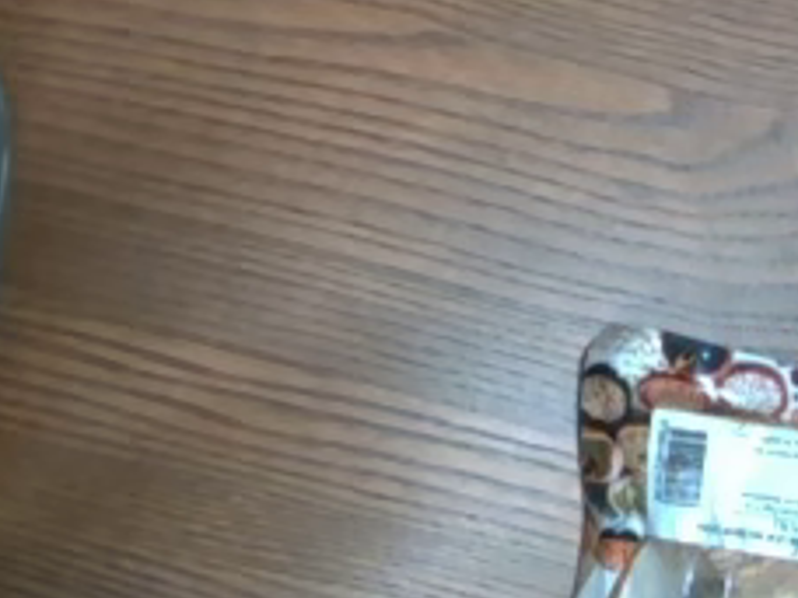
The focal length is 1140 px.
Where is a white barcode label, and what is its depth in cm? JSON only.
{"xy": [729, 470], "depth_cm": 34.0}
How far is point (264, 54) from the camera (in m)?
0.384
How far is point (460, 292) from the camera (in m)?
0.378
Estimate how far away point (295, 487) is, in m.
0.372
